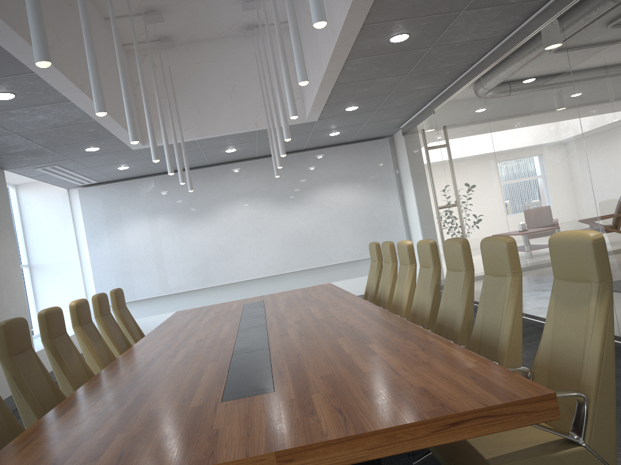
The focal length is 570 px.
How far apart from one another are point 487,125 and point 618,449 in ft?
16.4

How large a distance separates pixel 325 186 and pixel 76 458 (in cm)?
1012

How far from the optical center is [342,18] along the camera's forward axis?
5.21 meters

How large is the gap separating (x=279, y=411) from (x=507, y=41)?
5687 millimetres

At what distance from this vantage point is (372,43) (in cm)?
597

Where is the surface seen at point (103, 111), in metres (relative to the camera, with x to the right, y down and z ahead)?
(-1.33, -0.77, 3.64)

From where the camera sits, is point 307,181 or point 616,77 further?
point 307,181

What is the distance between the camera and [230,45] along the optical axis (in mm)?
9060

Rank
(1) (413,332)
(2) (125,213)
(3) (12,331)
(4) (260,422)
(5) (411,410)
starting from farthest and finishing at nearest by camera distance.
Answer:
(2) (125,213), (3) (12,331), (1) (413,332), (4) (260,422), (5) (411,410)

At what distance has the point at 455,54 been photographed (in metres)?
6.92

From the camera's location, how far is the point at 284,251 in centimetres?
1204

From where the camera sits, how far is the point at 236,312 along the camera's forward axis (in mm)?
6706

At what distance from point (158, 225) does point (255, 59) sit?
4400 mm

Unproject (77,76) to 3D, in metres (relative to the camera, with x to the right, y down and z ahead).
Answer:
(-2.34, -1.56, 5.70)

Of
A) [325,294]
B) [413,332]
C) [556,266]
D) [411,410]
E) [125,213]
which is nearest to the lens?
[411,410]

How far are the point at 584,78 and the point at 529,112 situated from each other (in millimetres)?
1107

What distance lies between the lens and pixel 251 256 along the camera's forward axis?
39.3 ft

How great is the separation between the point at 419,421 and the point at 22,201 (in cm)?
1166

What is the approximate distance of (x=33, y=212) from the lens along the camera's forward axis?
11.7 meters

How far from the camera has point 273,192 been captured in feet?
39.5

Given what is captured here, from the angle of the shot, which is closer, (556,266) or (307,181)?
(556,266)

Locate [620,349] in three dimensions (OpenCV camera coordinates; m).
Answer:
(3.01, 1.14, 5.54)

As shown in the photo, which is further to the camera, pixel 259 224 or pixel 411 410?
pixel 259 224
